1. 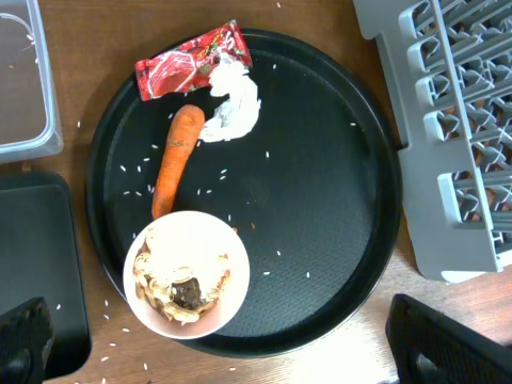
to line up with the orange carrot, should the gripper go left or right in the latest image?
left
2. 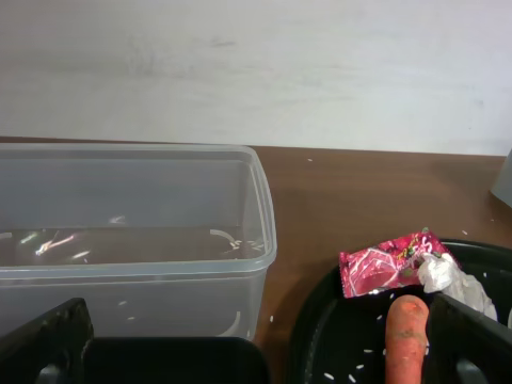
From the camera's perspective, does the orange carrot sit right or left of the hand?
right
